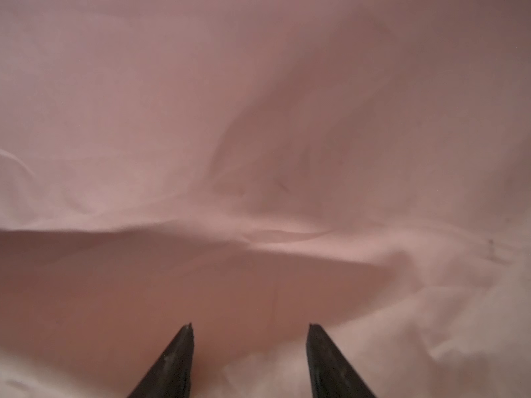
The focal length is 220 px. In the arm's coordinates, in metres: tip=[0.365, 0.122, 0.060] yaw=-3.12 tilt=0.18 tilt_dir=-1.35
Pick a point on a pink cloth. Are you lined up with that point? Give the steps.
Pink cloth: pixel (249, 172)
Where the gripper would land: (251, 272)
Error right in the picture ≈ -0.001 m
Error up in the picture ≈ 0.057 m
Picture right, in the arm's axes = (cos(yaw), sin(yaw)) = (cos(-3.12), sin(-3.12)) = (-1.000, -0.022)
Picture up, in the arm's axes = (-sin(yaw), cos(yaw)) = (0.022, -1.000)
Move = error right × picture right + error up × picture up = -0.001 × (-1.000, -0.022) + 0.057 × (0.022, -1.000) = (0.002, -0.057) m
Goal = tip + move = (0.365, 0.122) + (0.002, -0.057) = (0.367, 0.065) m
Length of the move = √(0.002² + (-0.057)²) = 0.057 m
Lined up (within 0.02 m)? 0.057 ≥ 0.02, so no
